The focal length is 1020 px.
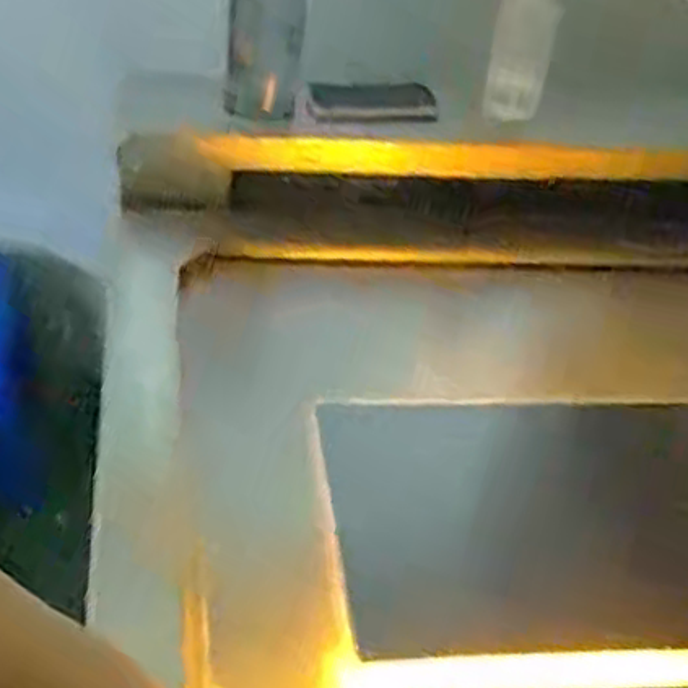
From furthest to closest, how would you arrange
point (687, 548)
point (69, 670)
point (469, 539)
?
1. point (469, 539)
2. point (687, 548)
3. point (69, 670)

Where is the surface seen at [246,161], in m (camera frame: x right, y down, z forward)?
(-0.109, -0.203, 1.139)

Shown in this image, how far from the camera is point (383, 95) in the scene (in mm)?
1198

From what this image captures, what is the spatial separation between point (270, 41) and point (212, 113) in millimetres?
105

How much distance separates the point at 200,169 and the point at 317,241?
162 mm

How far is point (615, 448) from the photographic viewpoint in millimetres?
1363

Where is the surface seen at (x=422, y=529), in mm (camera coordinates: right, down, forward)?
(119, 283, 1566)

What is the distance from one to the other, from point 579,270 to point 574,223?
2.24 inches

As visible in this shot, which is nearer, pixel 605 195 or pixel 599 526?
pixel 605 195

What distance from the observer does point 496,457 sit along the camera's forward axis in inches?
58.59

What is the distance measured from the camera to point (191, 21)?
1.19 meters

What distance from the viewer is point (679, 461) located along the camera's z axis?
130.6cm

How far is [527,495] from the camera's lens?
1475mm

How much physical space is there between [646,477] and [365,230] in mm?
510

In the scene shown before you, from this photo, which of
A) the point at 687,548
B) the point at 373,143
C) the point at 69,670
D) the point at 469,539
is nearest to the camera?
the point at 69,670

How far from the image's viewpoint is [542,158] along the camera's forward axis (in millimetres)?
1250

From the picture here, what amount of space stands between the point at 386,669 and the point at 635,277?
0.59 meters

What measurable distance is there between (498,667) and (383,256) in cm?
49.5

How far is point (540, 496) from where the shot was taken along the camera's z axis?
1.44 meters

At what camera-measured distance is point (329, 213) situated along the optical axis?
1.17 m

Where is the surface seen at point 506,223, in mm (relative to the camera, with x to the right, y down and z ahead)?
(187, -139, 1195)

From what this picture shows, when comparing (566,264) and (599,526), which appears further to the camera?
(599,526)
